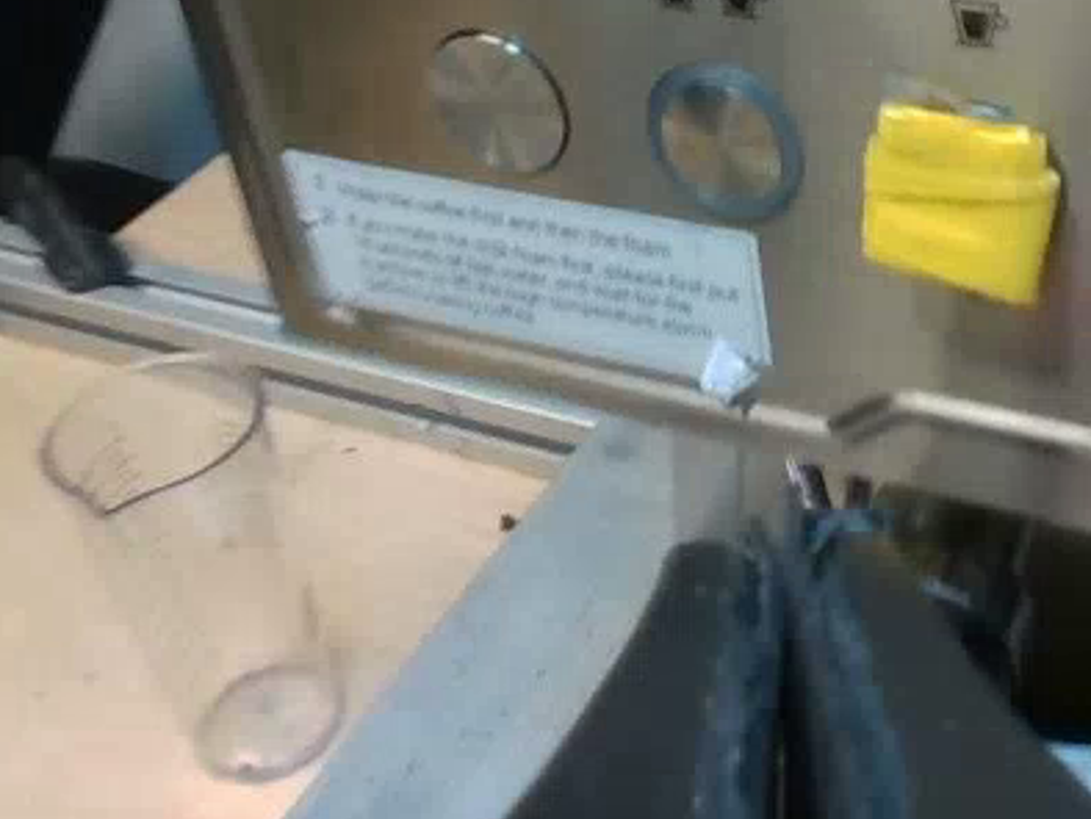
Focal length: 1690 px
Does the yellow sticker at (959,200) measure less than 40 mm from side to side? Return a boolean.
true
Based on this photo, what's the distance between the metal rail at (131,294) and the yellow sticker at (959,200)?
539 mm
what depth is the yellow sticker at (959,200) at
185 mm
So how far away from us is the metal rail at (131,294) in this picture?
654 mm
